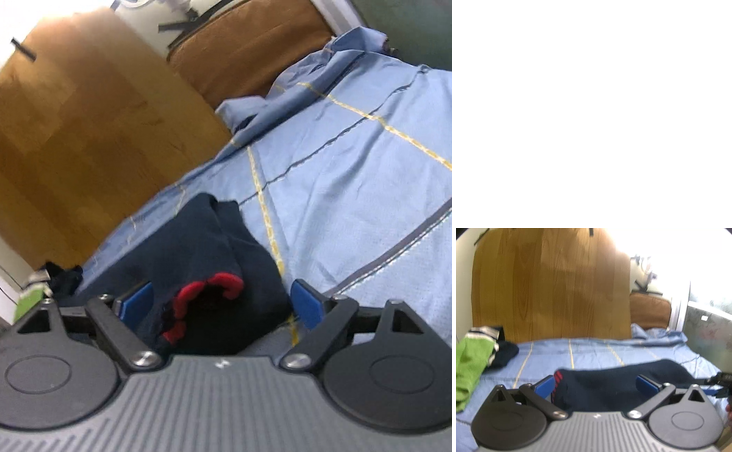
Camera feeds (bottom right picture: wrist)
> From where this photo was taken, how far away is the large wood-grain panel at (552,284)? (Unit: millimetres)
Roughly 478mm.
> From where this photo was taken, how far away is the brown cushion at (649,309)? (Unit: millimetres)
Roughly 657mm.
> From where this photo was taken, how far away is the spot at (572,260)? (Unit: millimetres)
Roughly 461mm.
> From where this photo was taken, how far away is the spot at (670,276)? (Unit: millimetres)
Roughly 627mm.
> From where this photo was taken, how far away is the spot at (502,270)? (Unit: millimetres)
Roughly 377mm.
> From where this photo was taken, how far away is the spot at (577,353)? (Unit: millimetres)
Roughly 447mm.
